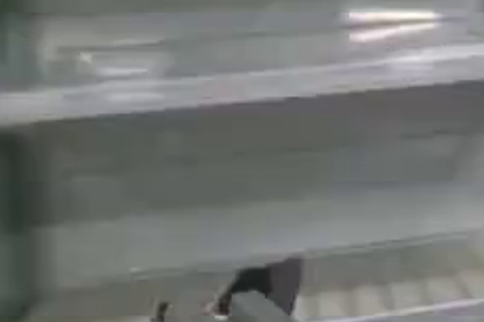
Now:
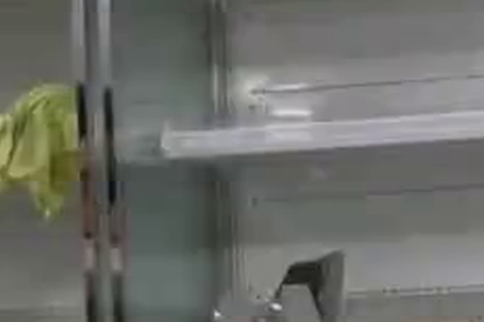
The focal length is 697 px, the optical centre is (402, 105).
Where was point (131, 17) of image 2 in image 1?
out of view
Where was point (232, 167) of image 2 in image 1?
[35, 135]
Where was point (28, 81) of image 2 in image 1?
out of view
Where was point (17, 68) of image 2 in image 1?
out of view
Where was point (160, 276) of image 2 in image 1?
out of view
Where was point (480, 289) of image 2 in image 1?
[323, 253]
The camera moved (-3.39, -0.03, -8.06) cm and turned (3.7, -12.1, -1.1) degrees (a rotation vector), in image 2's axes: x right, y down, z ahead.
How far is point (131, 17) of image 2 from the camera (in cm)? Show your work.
Match in image 1: out of view, so can't triangulate
Depth by eye ≈ 108.2 cm
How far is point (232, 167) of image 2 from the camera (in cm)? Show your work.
Match in image 1: (35, 135)
Lens distortion: small
Corrected for the turn = (35, 135) rotated by (-3.7, 12.1, 1.1) degrees = (205, 171)
Parallax in x = 205 - 232 = -27 px
Pixels from centre = 205 - 402 = -197 px
Depth = (focal length * move right - pixels from centre * move ahead) / parallax = (697 * (-3.39) - (-197) * (-8.06)) / (-27) = (-2362.83 - 1587.82) / (-27) = -3950.65 / (-27) = 146.3 cm
